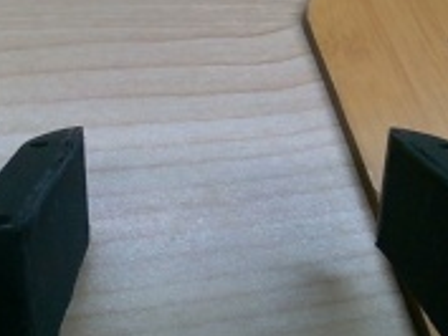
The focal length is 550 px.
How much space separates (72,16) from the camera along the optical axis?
14.1 centimetres

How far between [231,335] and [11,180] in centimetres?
5.5

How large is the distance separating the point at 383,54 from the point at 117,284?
0.308ft

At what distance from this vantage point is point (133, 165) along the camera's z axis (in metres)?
0.123

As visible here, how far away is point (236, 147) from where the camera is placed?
129 millimetres

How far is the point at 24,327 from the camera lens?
0.068 meters

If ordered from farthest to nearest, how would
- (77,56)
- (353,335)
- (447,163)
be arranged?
(77,56) → (353,335) → (447,163)

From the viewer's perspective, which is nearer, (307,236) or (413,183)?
(413,183)

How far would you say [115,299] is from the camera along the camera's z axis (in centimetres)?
10.8

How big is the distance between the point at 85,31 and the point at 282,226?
7.1 centimetres

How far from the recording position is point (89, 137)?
12.4 cm

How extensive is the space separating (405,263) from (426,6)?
0.321 ft

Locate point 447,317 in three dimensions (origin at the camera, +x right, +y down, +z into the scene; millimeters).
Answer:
(32, 21, 83)

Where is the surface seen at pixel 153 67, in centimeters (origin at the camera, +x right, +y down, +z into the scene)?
(-1.8, -2.6, 13.7)

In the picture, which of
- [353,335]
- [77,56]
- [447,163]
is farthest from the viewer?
[77,56]

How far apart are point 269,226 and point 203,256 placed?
16 mm

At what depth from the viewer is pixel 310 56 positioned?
14.8 cm

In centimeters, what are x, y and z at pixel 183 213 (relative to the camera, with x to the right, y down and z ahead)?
(-0.9, 1.0, 11.9)

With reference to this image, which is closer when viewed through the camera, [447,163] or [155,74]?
[447,163]

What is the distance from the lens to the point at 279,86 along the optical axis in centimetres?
14.1

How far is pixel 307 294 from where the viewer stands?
0.115 m

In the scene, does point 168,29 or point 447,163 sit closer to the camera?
point 447,163

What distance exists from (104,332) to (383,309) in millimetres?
56
